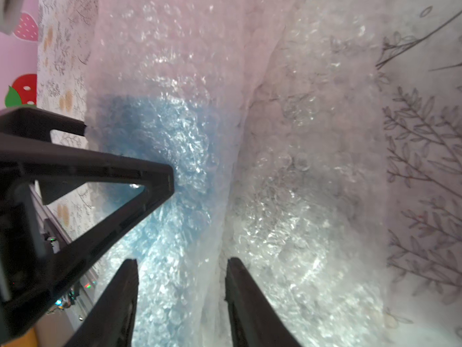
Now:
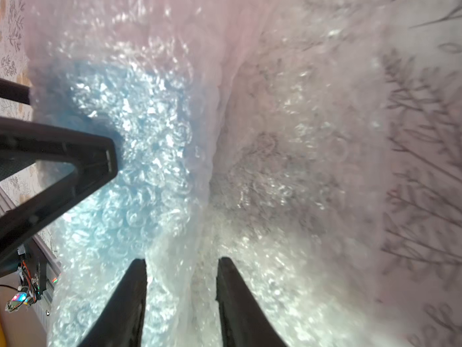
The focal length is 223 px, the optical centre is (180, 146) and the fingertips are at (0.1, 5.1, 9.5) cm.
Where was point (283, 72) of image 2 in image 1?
[293, 98]
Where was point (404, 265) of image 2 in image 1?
[433, 287]
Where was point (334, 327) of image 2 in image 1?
[353, 324]
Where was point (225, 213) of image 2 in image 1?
[247, 222]
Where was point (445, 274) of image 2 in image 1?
out of view
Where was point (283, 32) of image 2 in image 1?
[293, 65]
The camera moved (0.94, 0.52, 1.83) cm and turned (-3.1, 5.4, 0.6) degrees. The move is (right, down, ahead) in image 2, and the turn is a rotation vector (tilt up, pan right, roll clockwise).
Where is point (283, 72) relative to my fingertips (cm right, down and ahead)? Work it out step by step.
Match in image 1: (293, 98)
Lens distortion: small, but non-square pixels can throw off triangulation
Estimated depth ≈ 11.1 cm
Right of the camera ≈ 5.1 cm
Down from the camera ≈ -3.4 cm
Offset = (right, down, depth) − fingertips = (5.1, -3.4, 11.1) − (0.1, 5.1, 9.5) = (5.0, -8.5, 1.6) cm
Is that point where the fingertips would close? no
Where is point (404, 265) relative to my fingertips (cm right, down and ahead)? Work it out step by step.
Match in image 1: (433, 287)
Lens distortion: small
With the camera's turn undone = (433, 287) rotated by (3.1, -5.4, -0.6) degrees = (384, 257)
Disparity in x = 384 − 404 = -20 px
Pixels from centre = 384 − 180 = 204 px
Depth = (focal length × move right − pixels from centre × move ahead) / disparity = (223 × 0.94 − 204 × 1.83) / (-20) = (209.62 − 373.32) / (-20) = -163.7 / (-20) = 8.2 cm
Right of the camera ≈ 8.3 cm
Down from the camera ≈ 4.1 cm
Offset = (right, down, depth) − fingertips = (8.3, 4.1, 8.2) − (0.1, 5.1, 9.5) = (8.2, -1.0, -1.3) cm
Is that point where the fingertips would close? no
